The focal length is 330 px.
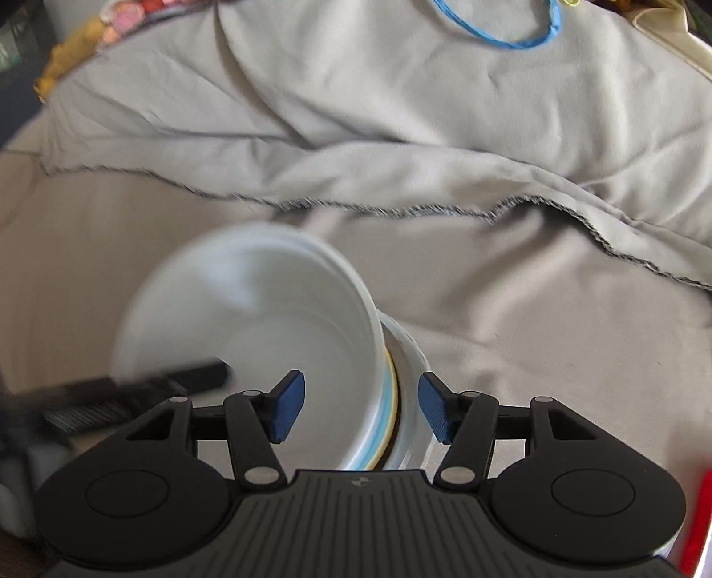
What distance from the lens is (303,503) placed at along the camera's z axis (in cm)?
4.9

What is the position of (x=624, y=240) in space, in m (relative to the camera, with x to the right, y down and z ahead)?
(0.324, -0.078, 0.307)

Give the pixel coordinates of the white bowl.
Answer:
[248,321]

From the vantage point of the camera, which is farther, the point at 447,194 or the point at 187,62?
the point at 187,62

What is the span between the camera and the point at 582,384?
234 mm

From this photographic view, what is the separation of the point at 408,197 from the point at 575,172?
23.0cm

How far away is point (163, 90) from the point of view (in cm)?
47.8

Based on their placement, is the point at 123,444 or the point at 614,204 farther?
the point at 614,204

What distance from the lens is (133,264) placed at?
370mm

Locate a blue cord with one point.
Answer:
[515,45]

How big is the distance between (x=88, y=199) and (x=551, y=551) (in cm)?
79.7

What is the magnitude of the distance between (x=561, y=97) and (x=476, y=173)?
153 millimetres

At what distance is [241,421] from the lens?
7.5 cm

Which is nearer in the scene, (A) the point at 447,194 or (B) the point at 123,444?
(B) the point at 123,444

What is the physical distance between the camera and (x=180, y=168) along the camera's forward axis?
48.3 cm

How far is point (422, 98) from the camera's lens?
360mm

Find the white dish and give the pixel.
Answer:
(408, 354)

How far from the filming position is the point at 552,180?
356mm

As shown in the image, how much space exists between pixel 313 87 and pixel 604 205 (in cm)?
41.7

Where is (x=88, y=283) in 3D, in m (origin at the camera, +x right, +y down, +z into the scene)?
(-0.393, -0.030, 0.360)
